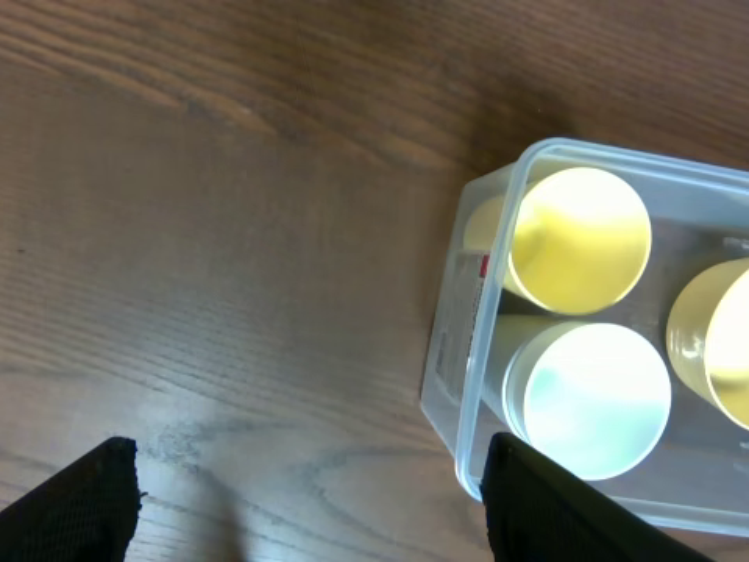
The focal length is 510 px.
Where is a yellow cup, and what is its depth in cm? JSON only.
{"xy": [731, 320], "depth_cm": 32.4}
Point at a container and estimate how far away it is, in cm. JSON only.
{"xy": [710, 484], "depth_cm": 37.7}
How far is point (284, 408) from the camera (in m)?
0.34
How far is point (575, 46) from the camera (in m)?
0.34
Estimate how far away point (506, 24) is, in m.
0.33
